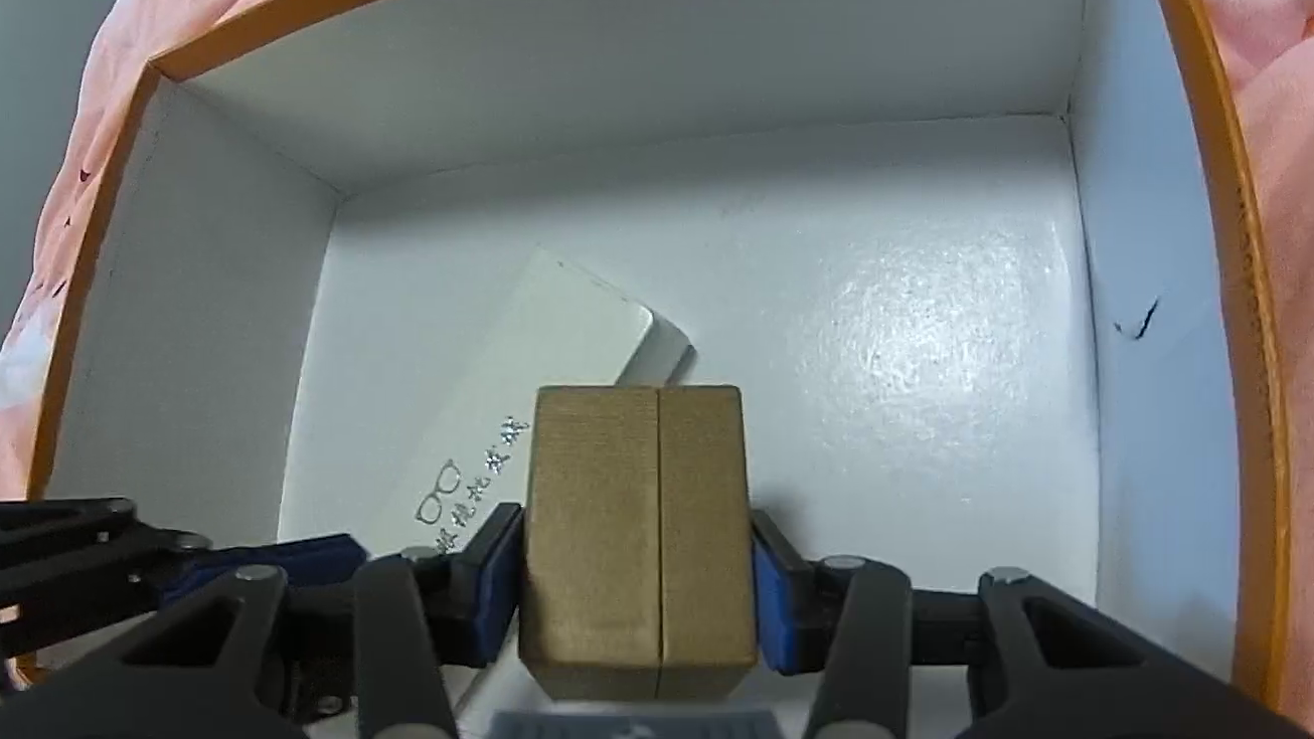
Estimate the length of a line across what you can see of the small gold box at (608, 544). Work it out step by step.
True span ≈ 3.7 cm
Edge pixels: (525, 544), (750, 544)
Span in the image = 750 - 525 = 225 px
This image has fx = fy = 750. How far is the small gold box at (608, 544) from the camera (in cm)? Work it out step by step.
Depth = focal length · true span / span in the image = 750 · 3.7 / 225 = 12.3 cm
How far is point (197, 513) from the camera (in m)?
0.23
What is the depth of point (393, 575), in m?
0.09
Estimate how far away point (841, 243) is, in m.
0.22
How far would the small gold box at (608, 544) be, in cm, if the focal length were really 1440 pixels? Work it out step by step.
Depth = focal length · true span / span in the image = 1440 · 3.7 / 225 = 23.7 cm
